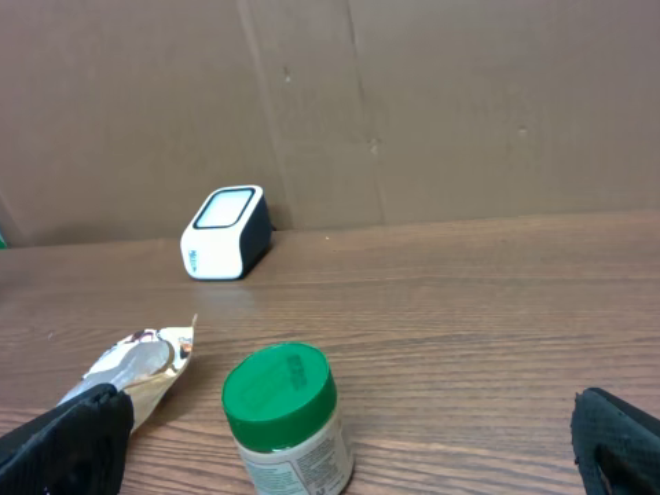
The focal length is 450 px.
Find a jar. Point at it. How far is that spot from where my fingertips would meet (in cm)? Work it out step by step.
Where the fingertips would meet: pixel (359, 409), depth ~ 9.5 cm
Jar: pixel (279, 389), depth ~ 25.7 cm
Ahead = object depth - fingertip depth = 25.7 - 9.5 = 16.2 cm
Right of the fingertips ~ -4.6 cm
Down from the fingertips ~ 4.8 cm
Straight-line distance = sqrt(ahead**2 + right**2 + down**2) = sqrt(16.2**2 + (-4.6)**2 + 4.8**2) = 17.5 cm
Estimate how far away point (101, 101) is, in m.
0.693
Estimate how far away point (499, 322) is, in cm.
40.9
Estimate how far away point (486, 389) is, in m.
0.340
